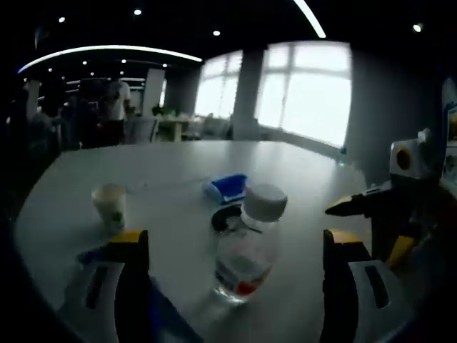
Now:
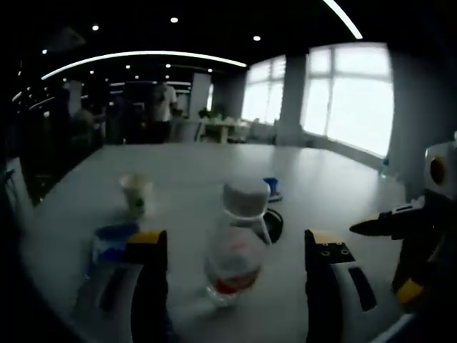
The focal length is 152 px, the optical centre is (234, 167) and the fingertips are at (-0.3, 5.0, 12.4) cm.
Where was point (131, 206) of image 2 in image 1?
[106, 220]
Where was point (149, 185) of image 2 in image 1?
[124, 195]
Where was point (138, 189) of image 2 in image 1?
[114, 202]
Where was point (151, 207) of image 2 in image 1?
[127, 218]
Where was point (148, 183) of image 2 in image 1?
[123, 193]
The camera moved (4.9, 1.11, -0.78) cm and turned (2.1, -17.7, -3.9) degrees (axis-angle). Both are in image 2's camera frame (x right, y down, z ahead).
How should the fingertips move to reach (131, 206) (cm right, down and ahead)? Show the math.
Same point in image 1: (106, 220)
Lens distortion: too large to triangulate
Depth ≈ 24.8 cm
Right of the camera ≈ -20.9 cm
Down from the camera ≈ 7.8 cm
Offset = (right, down, depth) - fingertips = (-20.9, 7.8, 24.8) - (-0.3, 5.0, 12.4) = (-20.6, 2.8, 12.4) cm
Would the fingertips close on that exact spot? no
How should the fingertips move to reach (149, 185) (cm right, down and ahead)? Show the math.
Same point in image 1: (124, 195)
Lens distortion: too large to triangulate
Depth ≈ 27.3 cm
Right of the camera ≈ -17.3 cm
Down from the camera ≈ 3.6 cm
Offset = (right, down, depth) - fingertips = (-17.3, 3.6, 27.3) - (-0.3, 5.0, 12.4) = (-17.0, -1.4, 14.9) cm
Would the fingertips close on that exact spot? no
